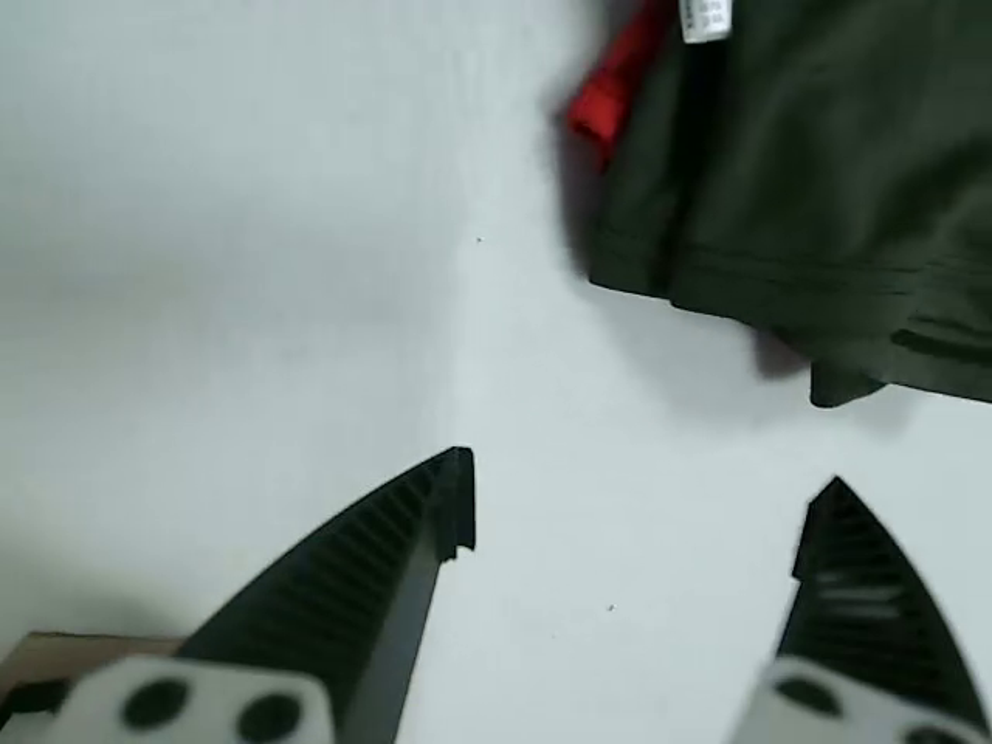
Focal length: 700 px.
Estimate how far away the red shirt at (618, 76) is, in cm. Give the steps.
Physical size ≈ 1.3 cm
Edge pixels: (597, 66), (639, 86)
Size in the image = √((639 - 597)² + (86 - 66)²) = 47 px
Distance from the camera = focal length · physical size / size in the image = 700 · 1.3 / 47 = 19.4 cm
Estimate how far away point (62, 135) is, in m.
0.184
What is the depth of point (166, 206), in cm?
19.1
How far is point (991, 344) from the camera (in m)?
0.220
